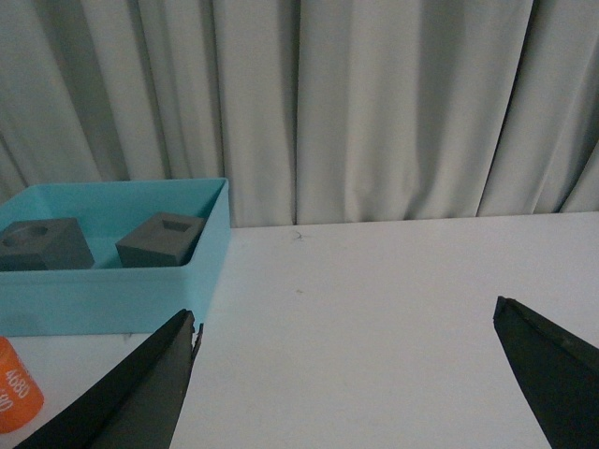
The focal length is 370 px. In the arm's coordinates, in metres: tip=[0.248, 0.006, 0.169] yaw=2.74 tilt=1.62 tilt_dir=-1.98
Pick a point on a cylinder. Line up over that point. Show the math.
Cylinder: pixel (14, 387)
Going straight down, the gripper lands: below the image
Offset right in the image ~ -0.272 m
Offset up in the image ~ 0.150 m
Image right, in the arm's axes = (cos(yaw), sin(yaw)) = (cos(2.74), sin(2.74)) = (-0.920, 0.391)
Image up, in the arm's axes = (-sin(yaw), cos(yaw)) = (-0.391, -0.920)
Move = offset right * image right + offset up * image up = -0.272 * (-0.920, 0.391) + 0.150 * (-0.391, -0.920) = (0.192, -0.244) m
New position = tip + move = (0.248, 0.006) + (0.192, -0.244) = (0.440, -0.238) m
Distance to move = sqrt(0.192**2 + (-0.244)**2) = 0.310 m
Already lined up (within 0.02 m)? 0.310 >= 0.02, so no
